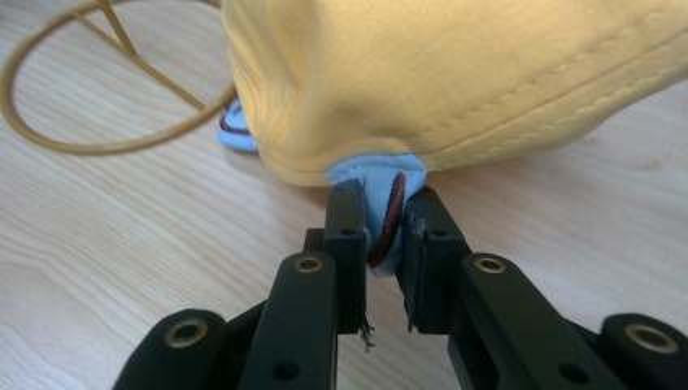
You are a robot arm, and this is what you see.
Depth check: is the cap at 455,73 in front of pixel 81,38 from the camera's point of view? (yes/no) yes
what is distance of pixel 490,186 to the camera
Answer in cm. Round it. 19
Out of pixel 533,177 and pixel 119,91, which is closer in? pixel 533,177
